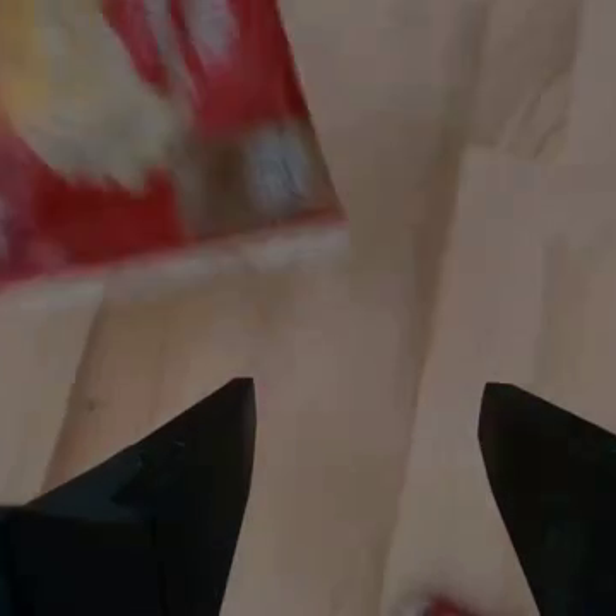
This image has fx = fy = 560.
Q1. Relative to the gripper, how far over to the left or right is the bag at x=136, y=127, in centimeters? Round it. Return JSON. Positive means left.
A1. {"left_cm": 9}

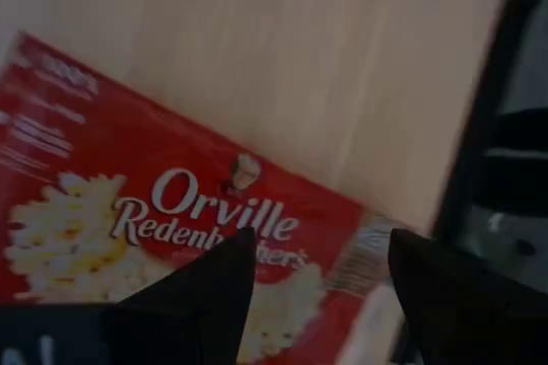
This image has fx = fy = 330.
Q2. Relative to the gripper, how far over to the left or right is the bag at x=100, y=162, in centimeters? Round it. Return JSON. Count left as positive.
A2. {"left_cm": 8}

